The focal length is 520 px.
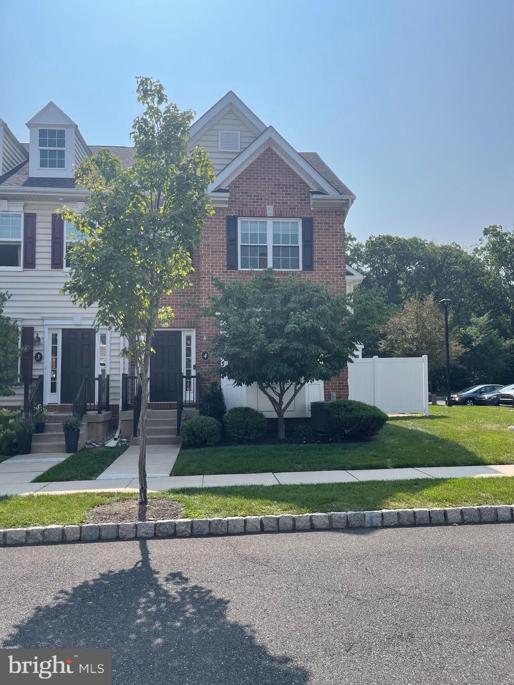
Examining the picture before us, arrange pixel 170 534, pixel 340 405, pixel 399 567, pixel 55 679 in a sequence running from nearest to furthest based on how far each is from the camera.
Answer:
pixel 55 679, pixel 399 567, pixel 170 534, pixel 340 405

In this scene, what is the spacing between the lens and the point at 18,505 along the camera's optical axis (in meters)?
7.29

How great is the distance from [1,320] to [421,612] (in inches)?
474

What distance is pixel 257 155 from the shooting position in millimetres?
15305

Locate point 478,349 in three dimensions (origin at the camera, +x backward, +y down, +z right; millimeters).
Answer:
(-41000, 577, 17389)

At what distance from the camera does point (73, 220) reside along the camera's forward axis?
295 inches

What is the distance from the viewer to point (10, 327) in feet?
43.2

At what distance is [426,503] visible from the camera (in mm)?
6965

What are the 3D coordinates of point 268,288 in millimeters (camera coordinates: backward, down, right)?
(-12688, -1314, 287)

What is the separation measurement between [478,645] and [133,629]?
2.49 m

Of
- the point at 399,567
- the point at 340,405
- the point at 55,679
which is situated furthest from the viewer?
the point at 340,405

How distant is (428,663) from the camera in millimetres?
3416

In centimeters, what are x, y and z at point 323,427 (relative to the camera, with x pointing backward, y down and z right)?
(-1298, 212, 164)

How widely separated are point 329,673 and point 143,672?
119cm

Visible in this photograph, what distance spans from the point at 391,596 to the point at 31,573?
11.4 ft

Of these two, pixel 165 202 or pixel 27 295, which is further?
pixel 27 295

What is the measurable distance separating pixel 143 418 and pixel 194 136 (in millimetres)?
11542

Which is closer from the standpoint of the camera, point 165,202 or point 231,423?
point 165,202

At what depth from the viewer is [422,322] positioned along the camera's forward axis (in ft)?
112

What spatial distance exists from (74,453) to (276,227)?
833cm

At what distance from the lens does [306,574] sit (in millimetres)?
5023

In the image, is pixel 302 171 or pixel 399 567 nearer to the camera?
pixel 399 567

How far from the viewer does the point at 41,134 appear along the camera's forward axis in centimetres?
1611
